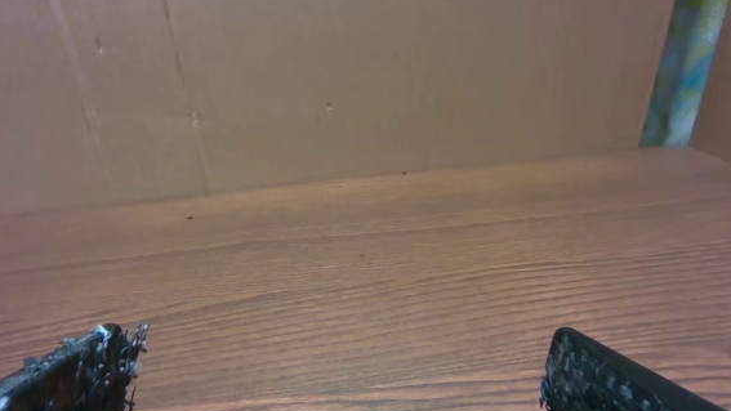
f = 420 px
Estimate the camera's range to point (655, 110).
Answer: 63.4 centimeters
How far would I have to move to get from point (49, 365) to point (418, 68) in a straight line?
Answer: 56.6 centimeters
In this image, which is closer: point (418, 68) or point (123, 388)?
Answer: point (123, 388)
